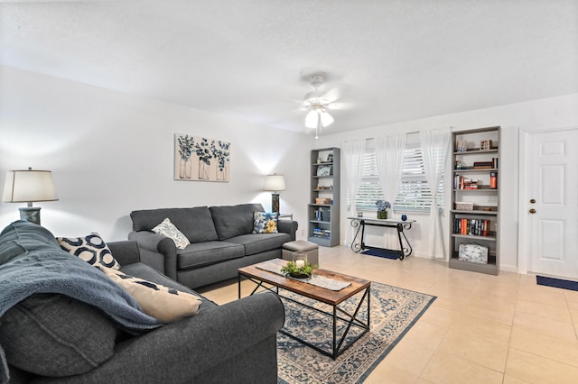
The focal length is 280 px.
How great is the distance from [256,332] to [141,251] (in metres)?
2.39

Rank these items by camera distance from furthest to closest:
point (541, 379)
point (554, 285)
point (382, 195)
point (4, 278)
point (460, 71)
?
point (382, 195) > point (554, 285) > point (460, 71) > point (541, 379) > point (4, 278)

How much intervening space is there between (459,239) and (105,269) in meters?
4.71

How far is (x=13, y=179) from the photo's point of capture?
96.2 inches

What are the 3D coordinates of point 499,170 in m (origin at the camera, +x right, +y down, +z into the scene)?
(3.01, -0.30, 3.94)

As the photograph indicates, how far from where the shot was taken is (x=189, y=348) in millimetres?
1009

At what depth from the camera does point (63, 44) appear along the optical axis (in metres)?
2.34

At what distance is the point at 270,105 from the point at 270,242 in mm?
1955

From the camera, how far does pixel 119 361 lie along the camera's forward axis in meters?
0.88

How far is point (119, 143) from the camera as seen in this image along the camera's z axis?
11.4ft

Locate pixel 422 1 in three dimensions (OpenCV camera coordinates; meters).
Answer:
(0.87, -1.24, 1.79)

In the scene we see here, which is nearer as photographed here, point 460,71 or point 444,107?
point 460,71

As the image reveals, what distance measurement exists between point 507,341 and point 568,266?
243 centimetres

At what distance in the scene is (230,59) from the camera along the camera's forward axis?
2.58 metres

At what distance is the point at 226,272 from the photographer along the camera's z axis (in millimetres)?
3271

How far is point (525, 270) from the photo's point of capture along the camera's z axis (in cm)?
383

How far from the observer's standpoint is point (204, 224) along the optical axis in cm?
379

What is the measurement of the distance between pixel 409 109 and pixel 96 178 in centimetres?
434

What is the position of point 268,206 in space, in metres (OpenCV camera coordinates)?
(-0.39, 0.29, 5.30)

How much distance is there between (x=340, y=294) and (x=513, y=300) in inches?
90.0

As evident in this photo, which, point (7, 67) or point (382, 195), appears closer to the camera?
point (7, 67)

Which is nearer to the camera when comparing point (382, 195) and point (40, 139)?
point (40, 139)

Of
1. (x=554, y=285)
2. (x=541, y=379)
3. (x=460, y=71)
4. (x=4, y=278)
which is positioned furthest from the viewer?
(x=554, y=285)
